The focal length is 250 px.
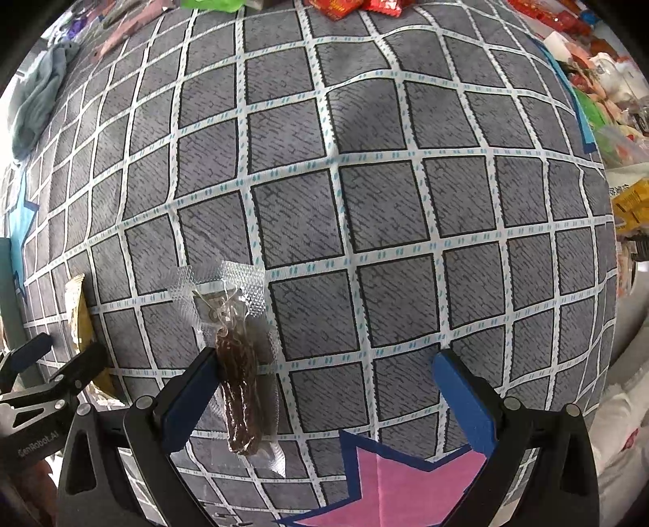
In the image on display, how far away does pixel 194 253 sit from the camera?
5.24 inches

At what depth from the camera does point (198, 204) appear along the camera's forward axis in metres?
0.129

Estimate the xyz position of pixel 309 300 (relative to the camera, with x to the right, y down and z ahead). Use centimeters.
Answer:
(-0.9, 1.4, 13.4)

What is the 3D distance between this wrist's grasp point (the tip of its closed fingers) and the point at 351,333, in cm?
1.5

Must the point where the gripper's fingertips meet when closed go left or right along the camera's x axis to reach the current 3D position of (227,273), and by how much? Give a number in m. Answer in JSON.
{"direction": "left", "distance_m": 0.057}

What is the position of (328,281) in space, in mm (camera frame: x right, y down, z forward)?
(2, 4, 133)

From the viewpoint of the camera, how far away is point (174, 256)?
0.133 metres

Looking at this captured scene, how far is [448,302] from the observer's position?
130 millimetres

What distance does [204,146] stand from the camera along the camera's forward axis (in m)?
0.124

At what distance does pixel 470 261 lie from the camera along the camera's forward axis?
12.6 cm

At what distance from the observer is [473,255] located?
0.125 m

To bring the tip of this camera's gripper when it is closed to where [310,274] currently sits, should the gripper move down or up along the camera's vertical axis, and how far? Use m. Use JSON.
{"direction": "up", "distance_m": 0.037}

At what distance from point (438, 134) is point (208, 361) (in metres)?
0.181

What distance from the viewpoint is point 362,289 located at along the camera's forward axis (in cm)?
13.2

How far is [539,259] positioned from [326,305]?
146mm

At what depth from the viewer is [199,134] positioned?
4.84 inches

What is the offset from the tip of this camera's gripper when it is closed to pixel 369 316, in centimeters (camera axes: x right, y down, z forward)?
(2.3, -1.3, 0.5)

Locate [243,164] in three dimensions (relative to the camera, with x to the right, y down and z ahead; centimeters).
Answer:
(-4.6, -6.1, 12.5)

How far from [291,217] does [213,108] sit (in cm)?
9.2

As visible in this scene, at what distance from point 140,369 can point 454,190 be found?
25.0cm

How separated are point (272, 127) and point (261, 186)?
36 mm

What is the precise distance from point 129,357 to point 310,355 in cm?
14.8
